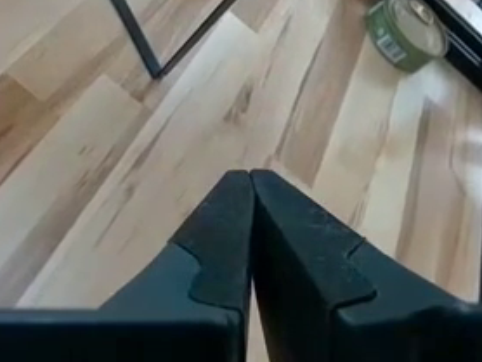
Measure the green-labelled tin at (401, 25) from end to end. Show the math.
Physical size ≈ 7.9 cm
Opposite edges: (382, 1), (429, 61)
Size in the image = √((429 - 382)² + (61 - 1)²) = 76 px
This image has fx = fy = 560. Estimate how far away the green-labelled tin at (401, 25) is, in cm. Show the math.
Distance = focal length × physical size / size in the image = 560 × 7.9 / 76 = 58.2 cm
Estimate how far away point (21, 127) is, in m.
0.325
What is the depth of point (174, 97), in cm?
40.1
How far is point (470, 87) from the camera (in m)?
0.659
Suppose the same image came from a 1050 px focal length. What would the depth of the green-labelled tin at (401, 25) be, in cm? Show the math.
Distance = focal length × physical size / size in the image = 1050 × 7.9 / 76 = 109.1 cm
